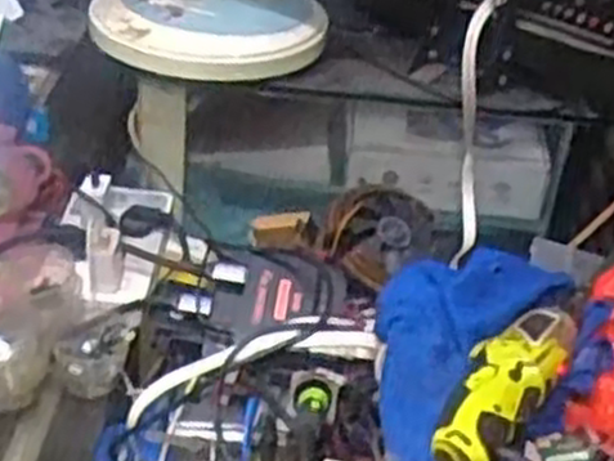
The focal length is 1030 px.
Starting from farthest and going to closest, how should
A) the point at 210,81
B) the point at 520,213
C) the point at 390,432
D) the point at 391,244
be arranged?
the point at 520,213 → the point at 210,81 → the point at 391,244 → the point at 390,432

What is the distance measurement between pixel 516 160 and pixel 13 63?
609 millimetres

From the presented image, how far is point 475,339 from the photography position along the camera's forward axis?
81.2cm

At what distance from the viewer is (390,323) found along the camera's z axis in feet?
2.733

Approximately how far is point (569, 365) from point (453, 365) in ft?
0.291

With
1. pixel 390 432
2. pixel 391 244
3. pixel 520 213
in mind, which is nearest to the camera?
pixel 390 432

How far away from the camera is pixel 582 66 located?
119.6cm

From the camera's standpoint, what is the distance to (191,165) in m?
1.319

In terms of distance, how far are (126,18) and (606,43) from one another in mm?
558

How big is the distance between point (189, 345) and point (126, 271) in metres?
0.123

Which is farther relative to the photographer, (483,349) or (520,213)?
(520,213)

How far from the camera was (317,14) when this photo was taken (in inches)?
55.09

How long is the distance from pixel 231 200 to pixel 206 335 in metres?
0.424

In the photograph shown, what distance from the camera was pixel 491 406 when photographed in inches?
28.04

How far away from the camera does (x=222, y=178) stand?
1313 mm

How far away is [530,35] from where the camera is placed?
3.962 feet

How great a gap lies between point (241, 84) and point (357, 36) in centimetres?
27.6

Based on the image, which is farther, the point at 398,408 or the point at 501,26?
the point at 501,26

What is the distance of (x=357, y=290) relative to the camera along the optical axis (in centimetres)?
96.6

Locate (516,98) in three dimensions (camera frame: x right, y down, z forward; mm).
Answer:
(254, -159, 1241)

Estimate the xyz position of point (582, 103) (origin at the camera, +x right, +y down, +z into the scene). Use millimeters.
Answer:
(329, -151, 1224)

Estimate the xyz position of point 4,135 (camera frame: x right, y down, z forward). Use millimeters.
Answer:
(-284, -89, 980)

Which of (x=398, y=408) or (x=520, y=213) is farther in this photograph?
(x=520, y=213)
